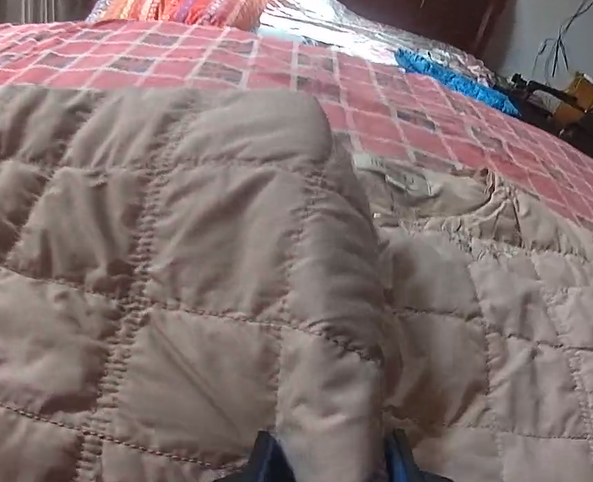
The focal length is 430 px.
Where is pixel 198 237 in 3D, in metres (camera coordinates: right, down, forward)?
(-0.029, -0.002, 0.126)

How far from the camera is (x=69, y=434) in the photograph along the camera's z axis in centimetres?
9.0

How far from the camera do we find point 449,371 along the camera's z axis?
0.122 meters

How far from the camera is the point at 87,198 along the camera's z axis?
0.439 ft

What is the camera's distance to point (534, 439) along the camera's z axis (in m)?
0.112

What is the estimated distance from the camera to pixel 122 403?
98 mm

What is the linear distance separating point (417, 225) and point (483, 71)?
2286 millimetres

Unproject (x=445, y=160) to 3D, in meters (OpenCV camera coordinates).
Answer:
(0.123, -0.072, 0.341)

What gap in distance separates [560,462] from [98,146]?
20.4 cm

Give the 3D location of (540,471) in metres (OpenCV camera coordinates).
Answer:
(0.079, 0.070, 0.104)

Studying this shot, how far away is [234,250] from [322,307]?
0.032m

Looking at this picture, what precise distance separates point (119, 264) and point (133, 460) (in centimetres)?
5.8

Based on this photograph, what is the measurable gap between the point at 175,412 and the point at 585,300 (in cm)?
18.4

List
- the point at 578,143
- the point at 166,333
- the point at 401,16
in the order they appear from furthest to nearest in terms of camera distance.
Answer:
the point at 401,16, the point at 578,143, the point at 166,333

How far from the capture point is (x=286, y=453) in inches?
3.81

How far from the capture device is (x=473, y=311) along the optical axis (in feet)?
0.459

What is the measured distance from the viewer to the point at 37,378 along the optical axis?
96 mm

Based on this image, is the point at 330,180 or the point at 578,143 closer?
the point at 330,180

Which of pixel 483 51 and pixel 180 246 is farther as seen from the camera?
pixel 483 51

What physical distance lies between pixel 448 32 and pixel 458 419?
2631 millimetres

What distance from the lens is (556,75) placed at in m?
2.326

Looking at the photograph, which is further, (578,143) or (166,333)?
(578,143)

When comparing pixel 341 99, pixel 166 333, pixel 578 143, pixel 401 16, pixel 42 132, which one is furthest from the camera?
pixel 401 16
